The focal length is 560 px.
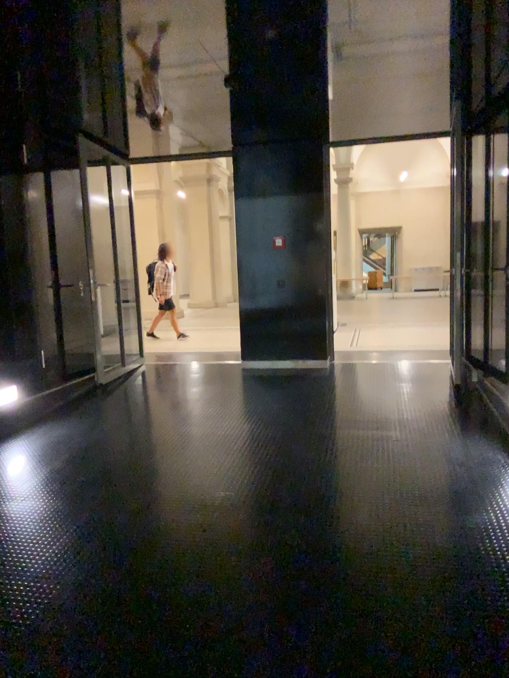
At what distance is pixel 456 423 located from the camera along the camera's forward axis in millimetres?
4309

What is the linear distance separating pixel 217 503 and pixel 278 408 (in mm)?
1742

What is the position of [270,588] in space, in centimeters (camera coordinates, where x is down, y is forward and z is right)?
(110, 246, 6)

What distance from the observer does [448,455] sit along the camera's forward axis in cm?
374

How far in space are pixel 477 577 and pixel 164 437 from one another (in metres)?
2.60

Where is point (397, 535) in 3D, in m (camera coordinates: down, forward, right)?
(0.99, 2.82, 0.71)

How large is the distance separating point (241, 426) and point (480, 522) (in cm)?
209

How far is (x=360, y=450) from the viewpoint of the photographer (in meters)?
3.93

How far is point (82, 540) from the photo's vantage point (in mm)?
2932

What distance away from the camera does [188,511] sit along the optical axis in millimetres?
3189

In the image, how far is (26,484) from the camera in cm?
367

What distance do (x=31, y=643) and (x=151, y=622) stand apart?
46 centimetres

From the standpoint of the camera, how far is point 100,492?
137 inches

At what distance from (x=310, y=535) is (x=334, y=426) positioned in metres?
1.62

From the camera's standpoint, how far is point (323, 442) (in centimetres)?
411

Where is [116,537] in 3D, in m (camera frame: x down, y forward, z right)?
(1.05, 2.95, -0.73)

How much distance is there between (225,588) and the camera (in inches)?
97.6
